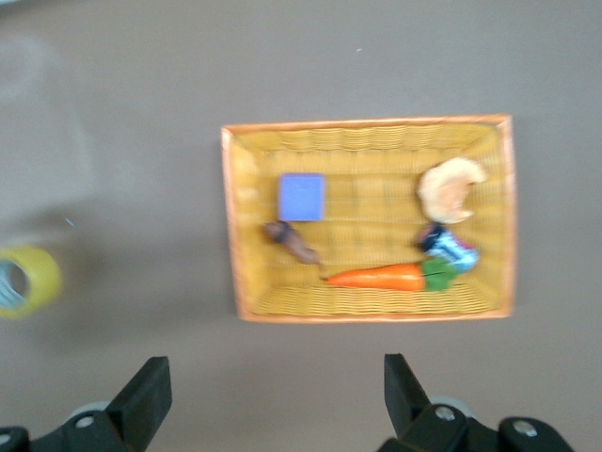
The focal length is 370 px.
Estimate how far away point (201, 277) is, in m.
0.596
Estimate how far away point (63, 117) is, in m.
0.584
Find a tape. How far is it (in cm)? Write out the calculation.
Pixel: (30, 272)
Edges: (31, 246), (31, 312)
Size in pixels = 312 - 246 = 66 px
Physical size ≈ 10.7 cm
Depth = focal length · physical size / size in pixels = 370 · 10.7 / 66 = 60.0 cm
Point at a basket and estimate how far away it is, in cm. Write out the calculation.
Pixel: (372, 160)
Edges: (229, 226), (515, 215)
Size in pixels = √((515 - 229)² + (226 - 215)²) = 286 px
Physical size ≈ 40.1 cm
Depth = focal length · physical size / size in pixels = 370 · 40.1 / 286 = 51.9 cm
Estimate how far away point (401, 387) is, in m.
0.122
